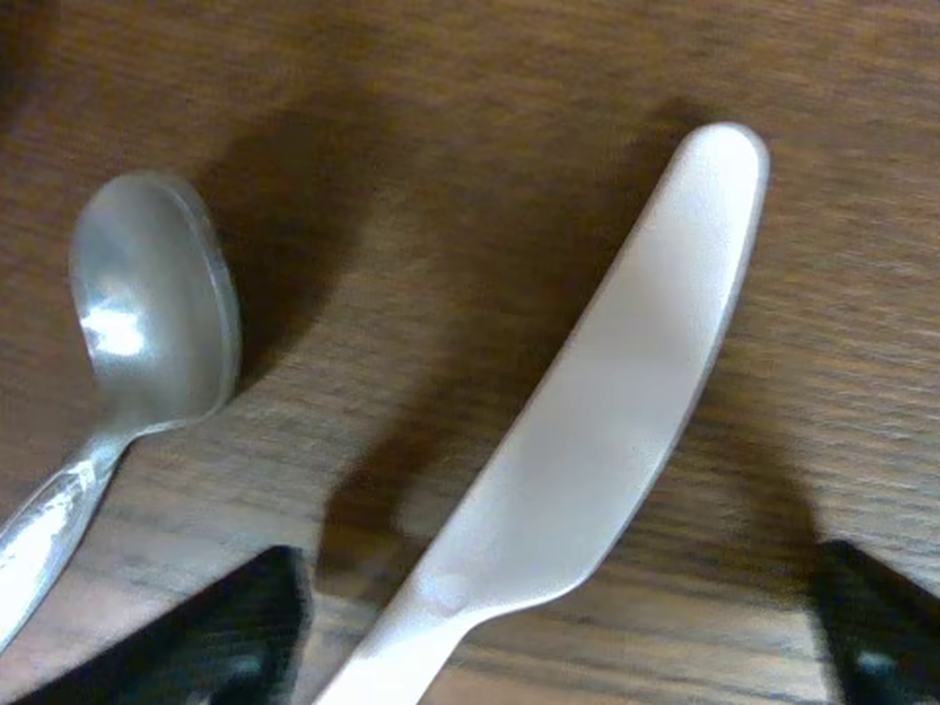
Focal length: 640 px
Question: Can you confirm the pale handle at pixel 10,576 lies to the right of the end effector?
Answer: no

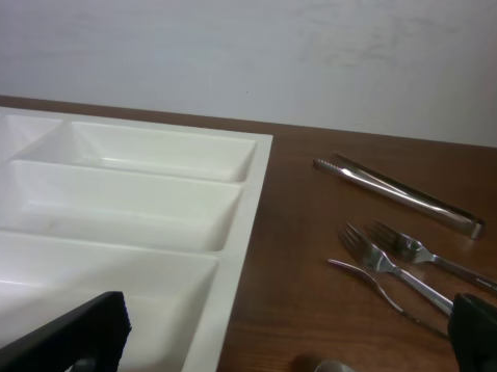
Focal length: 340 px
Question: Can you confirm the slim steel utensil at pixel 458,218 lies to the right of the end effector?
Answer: yes

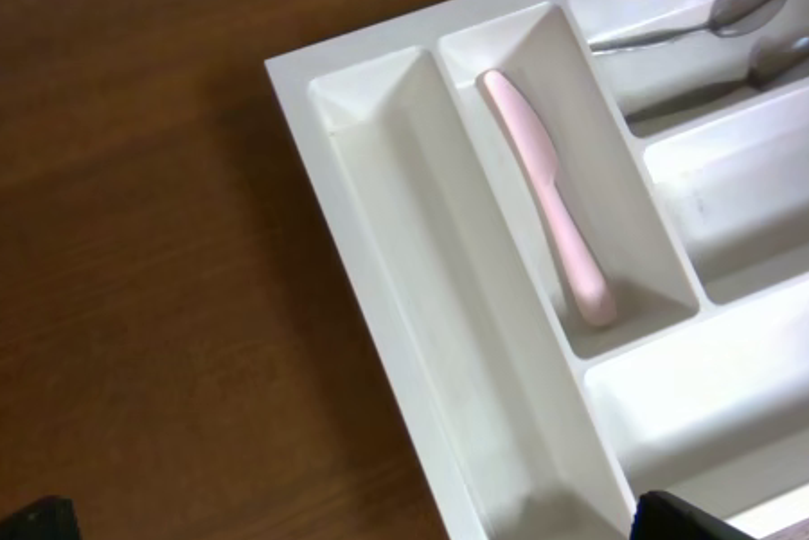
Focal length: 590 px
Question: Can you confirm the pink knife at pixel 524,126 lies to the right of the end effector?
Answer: yes

